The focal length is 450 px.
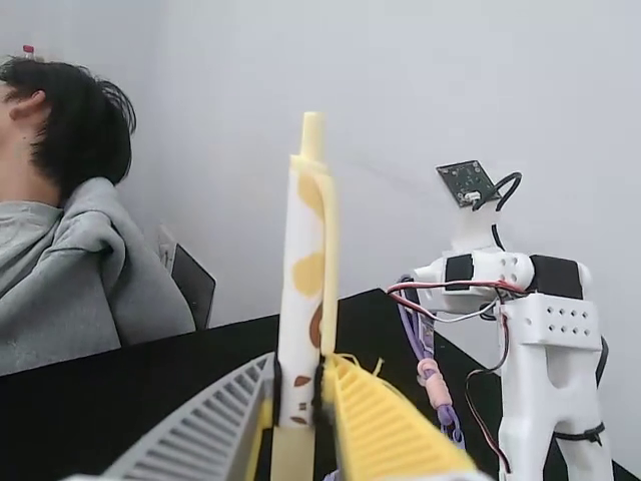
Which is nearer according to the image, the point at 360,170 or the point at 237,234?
the point at 360,170

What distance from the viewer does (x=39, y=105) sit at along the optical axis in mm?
722

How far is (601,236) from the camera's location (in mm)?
583

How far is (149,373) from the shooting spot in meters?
0.57

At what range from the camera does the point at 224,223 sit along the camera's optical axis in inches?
49.63

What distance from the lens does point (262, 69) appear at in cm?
103.1

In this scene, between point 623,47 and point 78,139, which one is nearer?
point 623,47

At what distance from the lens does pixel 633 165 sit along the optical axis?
54.7 centimetres

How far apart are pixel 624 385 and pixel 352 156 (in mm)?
557

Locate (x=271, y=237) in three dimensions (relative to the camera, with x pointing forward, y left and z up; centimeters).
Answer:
(111.2, 9.3, -0.5)

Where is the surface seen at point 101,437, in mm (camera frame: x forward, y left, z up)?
(483, 220, -213)

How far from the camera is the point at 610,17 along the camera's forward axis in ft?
1.76

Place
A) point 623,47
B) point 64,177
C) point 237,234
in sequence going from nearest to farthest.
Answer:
point 623,47
point 64,177
point 237,234

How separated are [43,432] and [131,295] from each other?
232mm

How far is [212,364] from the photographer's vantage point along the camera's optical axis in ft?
2.00

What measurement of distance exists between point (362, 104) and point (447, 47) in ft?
0.61

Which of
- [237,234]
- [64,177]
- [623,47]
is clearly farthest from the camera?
[237,234]

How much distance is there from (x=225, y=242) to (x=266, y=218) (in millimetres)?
213

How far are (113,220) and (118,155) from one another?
0.672 ft

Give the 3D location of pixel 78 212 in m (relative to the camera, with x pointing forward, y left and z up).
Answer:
(0.632, 0.319, 0.032)

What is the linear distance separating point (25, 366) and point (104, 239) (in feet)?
0.59

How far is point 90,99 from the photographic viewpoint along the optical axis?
0.75 meters
